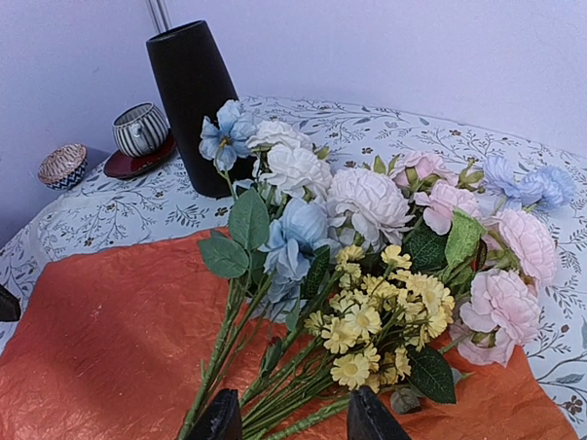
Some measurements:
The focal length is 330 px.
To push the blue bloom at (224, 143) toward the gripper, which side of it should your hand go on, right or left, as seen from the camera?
left
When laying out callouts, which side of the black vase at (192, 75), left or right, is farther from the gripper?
left
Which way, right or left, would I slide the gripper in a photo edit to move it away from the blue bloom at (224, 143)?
right
